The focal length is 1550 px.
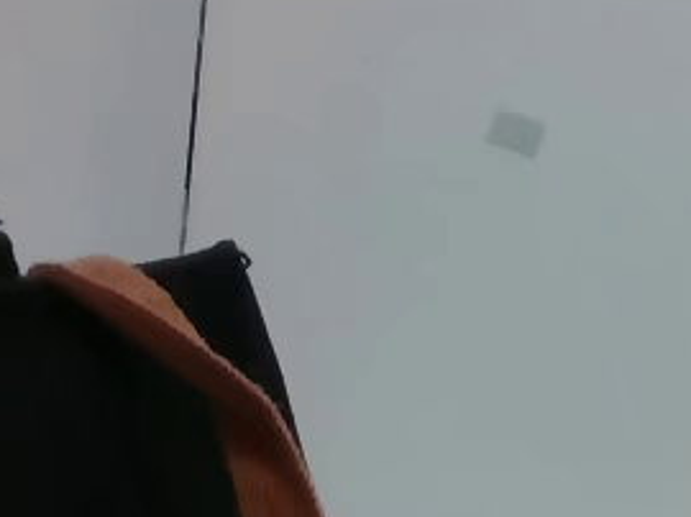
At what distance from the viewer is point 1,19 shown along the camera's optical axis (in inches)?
30.36

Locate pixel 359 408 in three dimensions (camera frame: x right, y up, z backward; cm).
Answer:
(0.8, -8.6, -89.2)

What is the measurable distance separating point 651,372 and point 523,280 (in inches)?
3.42

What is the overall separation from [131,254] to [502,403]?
22.5 centimetres

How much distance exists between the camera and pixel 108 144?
33.79 inches

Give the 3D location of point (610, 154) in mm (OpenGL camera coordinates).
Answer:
(142, 55, -837)

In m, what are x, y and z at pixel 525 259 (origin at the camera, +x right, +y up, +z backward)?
(0.099, 0.000, -0.855)

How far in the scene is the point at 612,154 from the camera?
32.92 inches

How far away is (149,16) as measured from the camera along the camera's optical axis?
0.88 metres

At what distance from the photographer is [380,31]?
2.901ft

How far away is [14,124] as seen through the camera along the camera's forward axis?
785 millimetres

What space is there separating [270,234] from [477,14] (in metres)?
0.17

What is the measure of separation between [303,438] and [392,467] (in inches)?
2.24

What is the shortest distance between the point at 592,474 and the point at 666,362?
2.94 inches

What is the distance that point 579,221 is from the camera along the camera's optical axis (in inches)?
33.21

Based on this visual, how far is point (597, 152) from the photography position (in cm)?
84.0

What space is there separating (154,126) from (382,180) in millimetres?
132

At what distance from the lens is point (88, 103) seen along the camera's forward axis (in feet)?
2.75
